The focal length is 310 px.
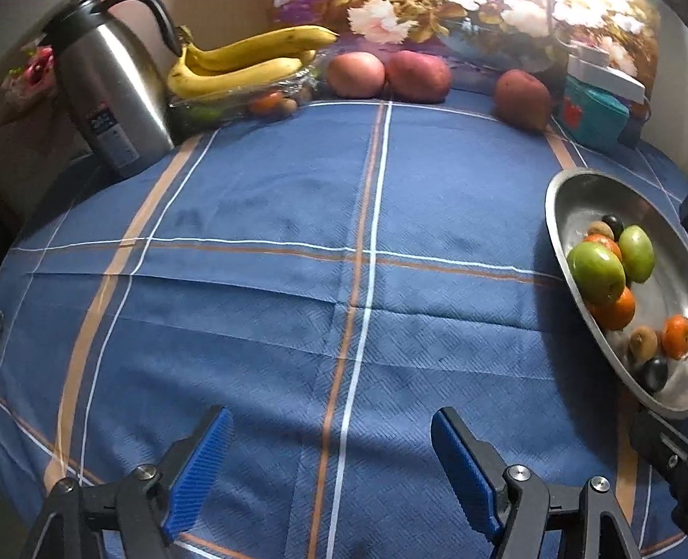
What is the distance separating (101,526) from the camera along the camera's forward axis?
4.3 cm

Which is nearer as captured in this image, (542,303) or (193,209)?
(542,303)

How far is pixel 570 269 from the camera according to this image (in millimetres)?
161

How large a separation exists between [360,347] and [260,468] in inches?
3.55

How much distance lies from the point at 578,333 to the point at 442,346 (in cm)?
10.6

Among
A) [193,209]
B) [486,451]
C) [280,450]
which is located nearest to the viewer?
[486,451]

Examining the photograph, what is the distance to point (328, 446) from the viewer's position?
0.147 meters

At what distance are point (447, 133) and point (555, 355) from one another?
0.234m

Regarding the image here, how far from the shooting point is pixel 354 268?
205 millimetres

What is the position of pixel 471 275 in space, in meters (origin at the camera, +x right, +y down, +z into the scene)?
(0.085, -0.005, 0.196)

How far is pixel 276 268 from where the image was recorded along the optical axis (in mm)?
210

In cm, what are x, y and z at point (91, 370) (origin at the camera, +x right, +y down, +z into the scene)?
(-20.1, 6.4, 17.9)

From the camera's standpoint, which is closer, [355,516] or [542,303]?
[355,516]

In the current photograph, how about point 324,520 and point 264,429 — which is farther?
point 264,429

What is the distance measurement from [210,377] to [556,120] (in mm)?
509

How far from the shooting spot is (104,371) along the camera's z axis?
0.178 metres

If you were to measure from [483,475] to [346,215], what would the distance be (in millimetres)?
197

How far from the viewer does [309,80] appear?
0.978ft

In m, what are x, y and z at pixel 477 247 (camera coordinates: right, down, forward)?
(0.095, -0.025, 0.207)

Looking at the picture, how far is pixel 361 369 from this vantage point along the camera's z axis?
169mm

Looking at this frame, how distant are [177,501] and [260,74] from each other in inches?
14.51

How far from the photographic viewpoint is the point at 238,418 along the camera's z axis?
6.21 inches

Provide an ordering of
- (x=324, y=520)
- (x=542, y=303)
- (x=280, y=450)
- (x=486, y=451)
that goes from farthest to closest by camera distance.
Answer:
(x=542, y=303) → (x=280, y=450) → (x=324, y=520) → (x=486, y=451)
